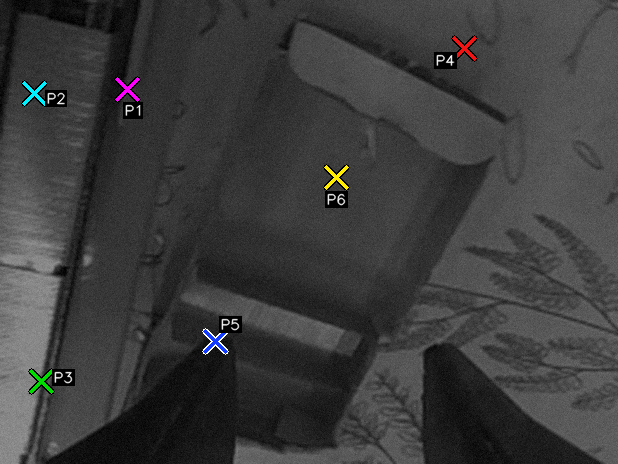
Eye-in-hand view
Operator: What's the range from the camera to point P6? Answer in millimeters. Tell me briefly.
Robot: Depth: 157 mm.
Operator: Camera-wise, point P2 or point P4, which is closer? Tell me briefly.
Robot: point P2
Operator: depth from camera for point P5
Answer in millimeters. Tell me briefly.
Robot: Somewhere near 139 mm.
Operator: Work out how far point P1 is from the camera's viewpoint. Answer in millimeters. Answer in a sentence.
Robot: It's about 124 mm away.
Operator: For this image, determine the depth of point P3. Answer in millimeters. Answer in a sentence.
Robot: Point P3 sits about 143 mm away.
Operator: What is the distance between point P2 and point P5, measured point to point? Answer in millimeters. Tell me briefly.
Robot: About 44 mm, straight-line.
